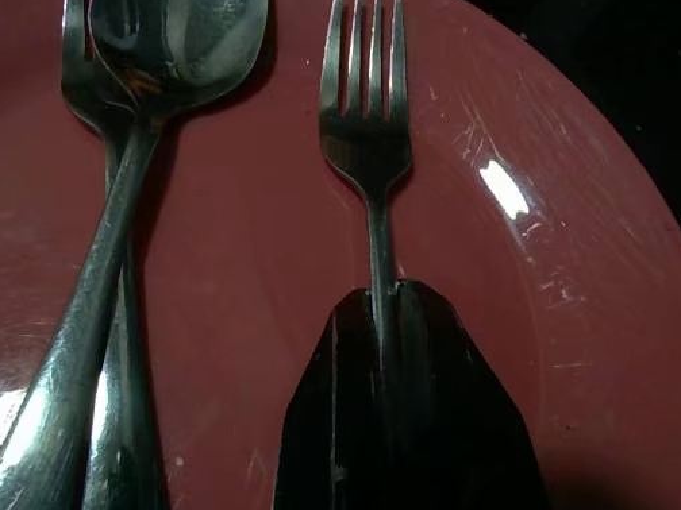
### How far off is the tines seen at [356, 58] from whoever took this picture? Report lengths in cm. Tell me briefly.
The range from the camera to the tines seen at [356, 58] is 12 cm.

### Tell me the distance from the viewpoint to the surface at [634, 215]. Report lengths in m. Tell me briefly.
From the viewpoint of this photo, the surface at [634, 215] is 0.11 m away.

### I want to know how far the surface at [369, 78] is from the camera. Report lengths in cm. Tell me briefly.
Looking through the camera, the surface at [369, 78] is about 12 cm away.

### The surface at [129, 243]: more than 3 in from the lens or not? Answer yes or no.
Yes.

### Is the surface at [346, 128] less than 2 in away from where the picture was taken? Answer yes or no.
No.

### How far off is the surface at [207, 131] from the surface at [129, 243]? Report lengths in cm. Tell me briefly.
The surface at [129, 243] and the surface at [207, 131] sit about 3 cm from each other.

